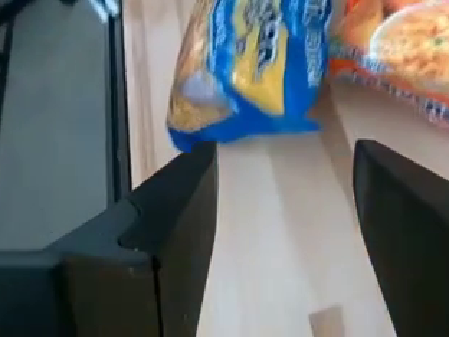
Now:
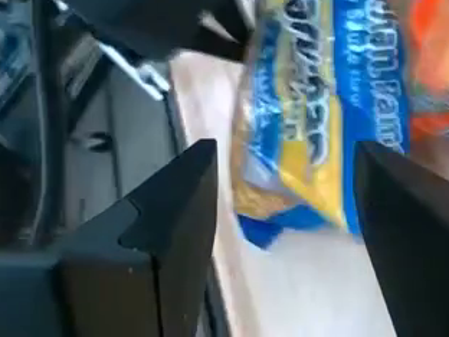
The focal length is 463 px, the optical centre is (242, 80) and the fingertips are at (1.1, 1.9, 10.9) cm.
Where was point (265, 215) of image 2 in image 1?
[197, 126]
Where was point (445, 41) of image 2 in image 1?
[365, 13]
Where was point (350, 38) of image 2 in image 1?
out of view
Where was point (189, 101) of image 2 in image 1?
[135, 30]
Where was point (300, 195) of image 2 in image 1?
[244, 93]
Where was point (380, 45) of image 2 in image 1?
[314, 2]
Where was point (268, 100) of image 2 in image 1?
[224, 24]
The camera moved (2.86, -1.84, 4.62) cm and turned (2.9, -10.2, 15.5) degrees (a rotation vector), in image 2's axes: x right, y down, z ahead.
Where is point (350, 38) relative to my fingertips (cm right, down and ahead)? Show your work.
Same point in image 1: out of view, so can't triangulate
Depth: about 16.4 cm
Right of the camera = (x - centre x) * depth / focal length = (350 - 242) * 16.4 / 463 = 3.8 cm
Down from the camera = (y - centre y) * depth / focal length = (38 - 80) * 16.4 / 463 = -1.5 cm
From the fingertips = (right, down, depth) - fingertips = (3.8, -1.5, 16.4) - (1.1, 1.9, 10.9) = (2.7, -3.4, 5.5) cm
Between the fingers? no
